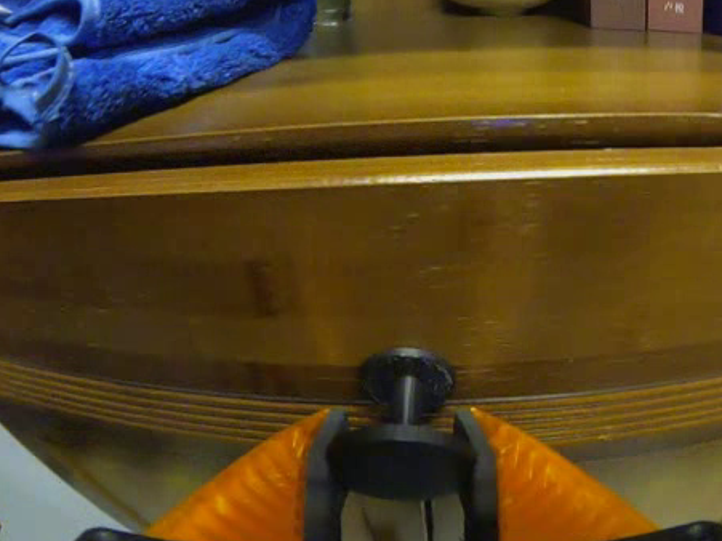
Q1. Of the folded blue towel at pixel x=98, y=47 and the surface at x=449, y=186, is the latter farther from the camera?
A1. no

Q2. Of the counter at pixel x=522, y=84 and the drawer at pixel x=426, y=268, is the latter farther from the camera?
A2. no

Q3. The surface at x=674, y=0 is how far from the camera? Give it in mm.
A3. around 232 mm

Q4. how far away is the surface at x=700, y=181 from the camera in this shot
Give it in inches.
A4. around 3.9 in

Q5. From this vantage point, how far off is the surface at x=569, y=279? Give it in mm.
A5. around 120 mm

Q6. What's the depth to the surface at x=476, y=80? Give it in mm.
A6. around 158 mm

